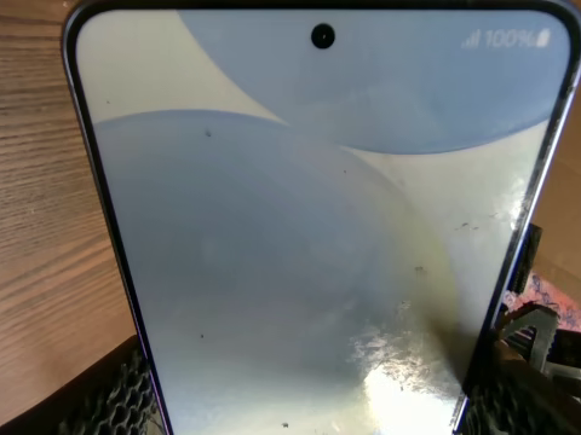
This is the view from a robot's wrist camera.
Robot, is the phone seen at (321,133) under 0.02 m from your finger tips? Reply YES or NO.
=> NO.
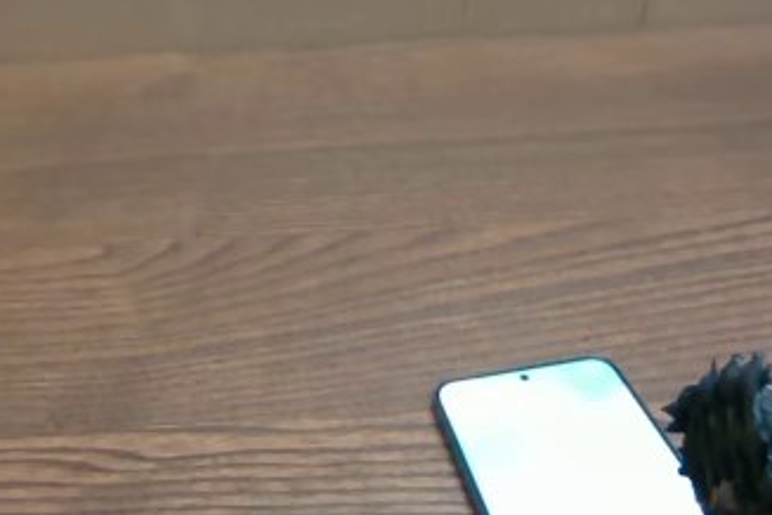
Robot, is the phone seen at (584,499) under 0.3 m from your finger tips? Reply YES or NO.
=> YES.
